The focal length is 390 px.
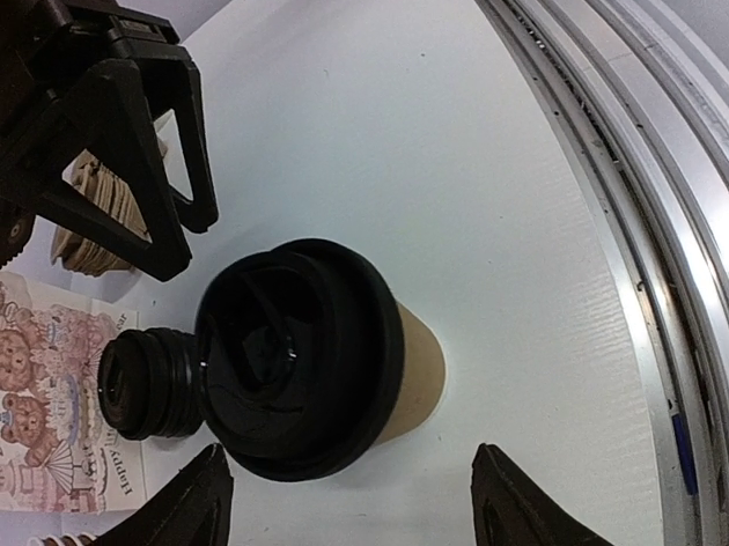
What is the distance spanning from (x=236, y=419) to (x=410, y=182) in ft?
0.583

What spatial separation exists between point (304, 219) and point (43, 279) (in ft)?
1.841

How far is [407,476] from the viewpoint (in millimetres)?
190

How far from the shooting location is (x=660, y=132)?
0.156 metres

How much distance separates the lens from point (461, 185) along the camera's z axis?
22.5 cm

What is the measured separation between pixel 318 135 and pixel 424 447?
23.9 cm

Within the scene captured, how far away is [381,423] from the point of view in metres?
0.110

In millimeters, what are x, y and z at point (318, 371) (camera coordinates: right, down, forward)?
(-13, 28, 109)

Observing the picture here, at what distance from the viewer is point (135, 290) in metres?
0.395

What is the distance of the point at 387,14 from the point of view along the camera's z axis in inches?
12.28

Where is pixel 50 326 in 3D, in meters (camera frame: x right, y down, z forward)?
(-0.286, 0.051, 0.279)

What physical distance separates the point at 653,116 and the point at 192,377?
0.343 meters

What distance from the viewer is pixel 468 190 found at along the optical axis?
8.70 inches

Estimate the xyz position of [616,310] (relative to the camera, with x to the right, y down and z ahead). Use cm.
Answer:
(12.0, 1.8, 16.1)

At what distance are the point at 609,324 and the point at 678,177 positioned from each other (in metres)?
0.082

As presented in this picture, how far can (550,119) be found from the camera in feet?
0.687

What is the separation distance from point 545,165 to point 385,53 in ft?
0.577

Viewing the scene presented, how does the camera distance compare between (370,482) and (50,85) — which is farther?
(370,482)

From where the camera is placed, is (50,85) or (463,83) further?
(463,83)

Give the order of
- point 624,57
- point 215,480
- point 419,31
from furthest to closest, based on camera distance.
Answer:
point 419,31
point 624,57
point 215,480

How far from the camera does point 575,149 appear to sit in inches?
8.51

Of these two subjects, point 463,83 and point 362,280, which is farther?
point 463,83

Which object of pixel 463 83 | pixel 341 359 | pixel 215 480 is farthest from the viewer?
pixel 463 83
